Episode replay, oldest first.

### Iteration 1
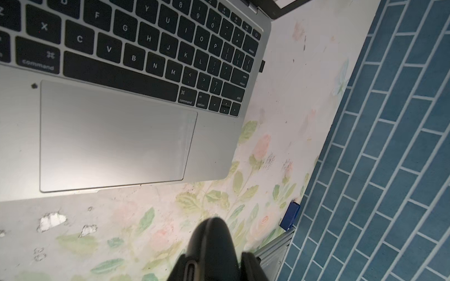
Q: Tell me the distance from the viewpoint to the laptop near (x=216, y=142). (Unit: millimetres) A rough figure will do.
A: The camera depth at the laptop near (x=216, y=142) is 258 mm.

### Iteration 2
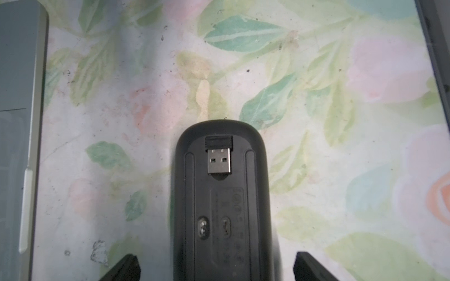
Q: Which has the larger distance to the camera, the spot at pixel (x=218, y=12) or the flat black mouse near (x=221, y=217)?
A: Depth comparison of the spot at pixel (x=218, y=12) and the flat black mouse near (x=221, y=217): the farther is the spot at pixel (x=218, y=12).
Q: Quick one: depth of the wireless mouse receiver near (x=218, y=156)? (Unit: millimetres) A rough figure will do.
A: Seen from the camera, the wireless mouse receiver near (x=218, y=156) lies at a depth of 97 mm.

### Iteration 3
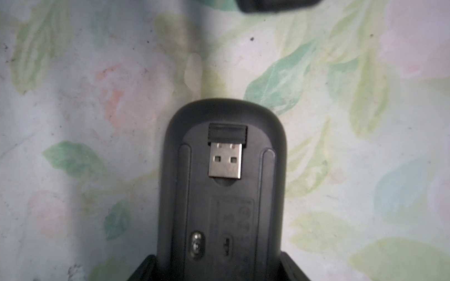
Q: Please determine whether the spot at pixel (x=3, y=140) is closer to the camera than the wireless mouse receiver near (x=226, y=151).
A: Nope
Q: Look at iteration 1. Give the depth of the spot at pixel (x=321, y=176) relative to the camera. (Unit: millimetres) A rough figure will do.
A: Seen from the camera, the spot at pixel (x=321, y=176) lies at a depth of 605 mm.
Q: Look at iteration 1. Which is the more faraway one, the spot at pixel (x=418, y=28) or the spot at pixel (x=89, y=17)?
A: Of the spot at pixel (x=418, y=28) and the spot at pixel (x=89, y=17), the one farther from the camera is the spot at pixel (x=418, y=28).
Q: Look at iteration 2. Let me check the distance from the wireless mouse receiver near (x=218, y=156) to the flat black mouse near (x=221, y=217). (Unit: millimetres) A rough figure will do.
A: The wireless mouse receiver near (x=218, y=156) and the flat black mouse near (x=221, y=217) are 28 mm apart.
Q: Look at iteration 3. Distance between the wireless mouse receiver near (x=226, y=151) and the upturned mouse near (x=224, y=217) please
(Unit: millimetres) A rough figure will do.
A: The upturned mouse near (x=224, y=217) lies at a distance from the wireless mouse receiver near (x=226, y=151) of about 24 mm.
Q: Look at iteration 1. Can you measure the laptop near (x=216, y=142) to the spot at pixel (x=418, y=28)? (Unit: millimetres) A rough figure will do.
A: In the real scene, the laptop near (x=216, y=142) and the spot at pixel (x=418, y=28) are separated by 532 mm, point to point.
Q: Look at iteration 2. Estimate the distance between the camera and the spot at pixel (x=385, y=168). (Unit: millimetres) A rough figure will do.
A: The camera depth at the spot at pixel (x=385, y=168) is 115 mm.
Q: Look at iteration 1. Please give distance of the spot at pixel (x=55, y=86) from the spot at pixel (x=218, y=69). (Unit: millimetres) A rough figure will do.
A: The distance separating the spot at pixel (x=55, y=86) and the spot at pixel (x=218, y=69) is roughly 149 mm.
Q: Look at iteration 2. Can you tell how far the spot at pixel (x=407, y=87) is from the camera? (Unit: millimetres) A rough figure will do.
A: The z-distance from the camera to the spot at pixel (x=407, y=87) is 121 mm.
